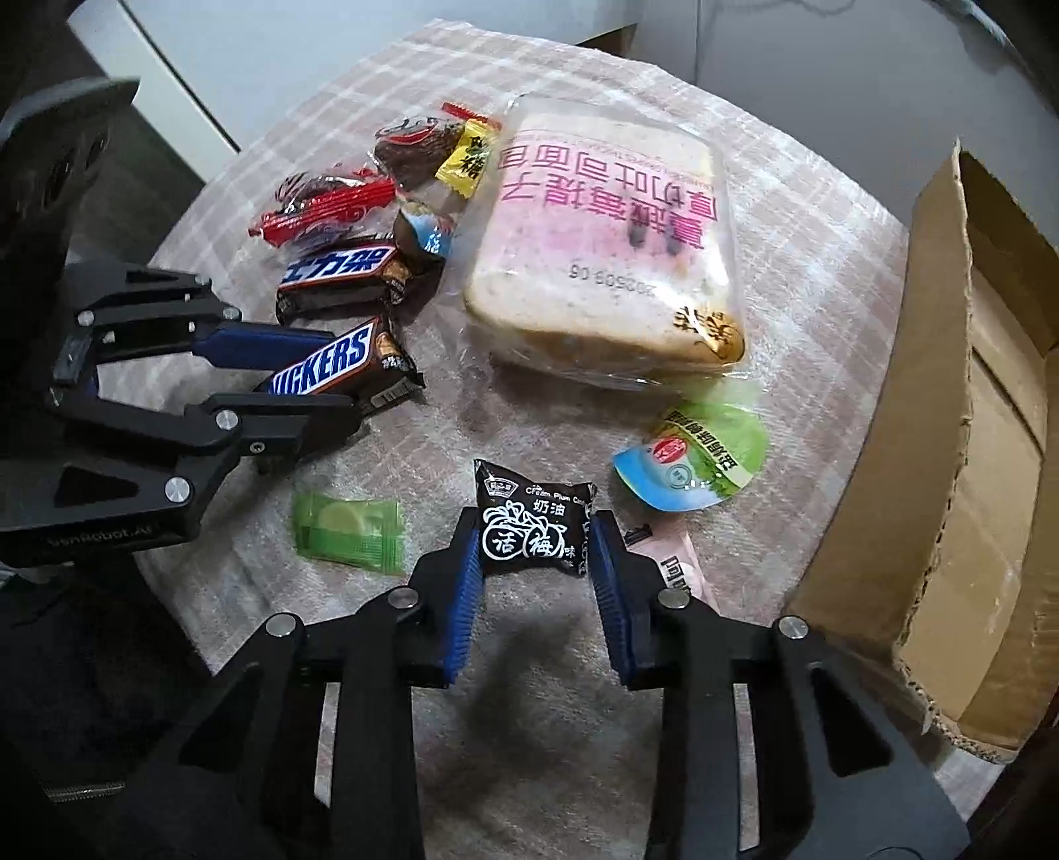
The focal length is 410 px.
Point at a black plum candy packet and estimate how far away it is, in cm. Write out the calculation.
Location: (532, 532)
Endpoints: (479, 516), (589, 520)
Size in the image = √((589 - 479)² + (520 - 516)²) = 110 px
Actual size ≈ 3.1 cm
Depth = focal length × actual size / size in the image = 410 × 3.1 / 110 = 11.6 cm
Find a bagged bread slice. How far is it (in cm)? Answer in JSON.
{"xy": [594, 252], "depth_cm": 10.9}
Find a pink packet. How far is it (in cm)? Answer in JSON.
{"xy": [676, 559], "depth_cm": 11.8}
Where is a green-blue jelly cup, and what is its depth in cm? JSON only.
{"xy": [695, 456], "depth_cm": 10.7}
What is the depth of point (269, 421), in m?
0.10
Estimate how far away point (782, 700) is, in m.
0.05
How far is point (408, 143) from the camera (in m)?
0.15
